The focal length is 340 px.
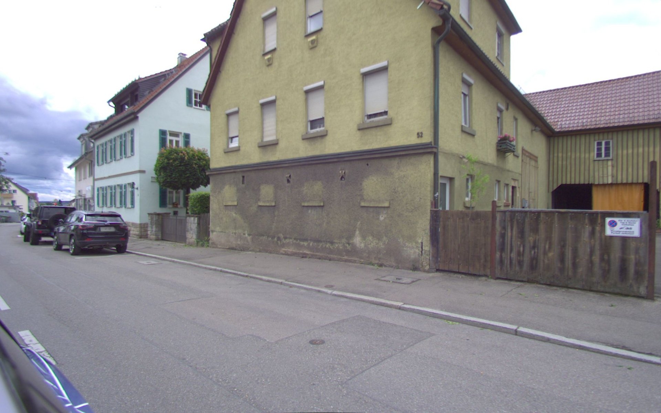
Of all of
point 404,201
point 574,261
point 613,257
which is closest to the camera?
point 613,257

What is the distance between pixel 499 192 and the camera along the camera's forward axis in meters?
12.6

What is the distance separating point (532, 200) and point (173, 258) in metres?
16.3

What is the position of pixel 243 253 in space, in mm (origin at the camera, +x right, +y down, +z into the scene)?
(-2996, 1691, 12542)

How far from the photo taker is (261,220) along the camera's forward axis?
1201 centimetres

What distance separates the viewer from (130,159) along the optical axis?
20322mm

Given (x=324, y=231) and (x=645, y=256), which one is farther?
(x=324, y=231)

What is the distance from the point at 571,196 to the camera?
27.5 m

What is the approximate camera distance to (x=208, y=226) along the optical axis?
48.3 feet

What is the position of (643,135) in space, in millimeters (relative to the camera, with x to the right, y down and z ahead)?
(16500, -3516, 17817)

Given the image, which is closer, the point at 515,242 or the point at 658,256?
the point at 658,256

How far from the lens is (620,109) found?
18898 millimetres

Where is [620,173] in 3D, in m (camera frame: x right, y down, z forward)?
(15.84, -1.64, 18.41)

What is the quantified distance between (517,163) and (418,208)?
8.67m

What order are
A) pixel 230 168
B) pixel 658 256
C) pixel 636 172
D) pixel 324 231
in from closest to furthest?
pixel 658 256 → pixel 324 231 → pixel 230 168 → pixel 636 172

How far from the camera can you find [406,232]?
8373 mm

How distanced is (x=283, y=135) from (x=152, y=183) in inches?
472

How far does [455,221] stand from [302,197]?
4809mm

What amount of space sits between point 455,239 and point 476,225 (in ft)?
1.80

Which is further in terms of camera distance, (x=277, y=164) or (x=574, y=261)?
(x=277, y=164)

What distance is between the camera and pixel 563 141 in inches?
791

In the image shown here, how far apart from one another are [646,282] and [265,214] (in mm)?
9698

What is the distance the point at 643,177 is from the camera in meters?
17.8
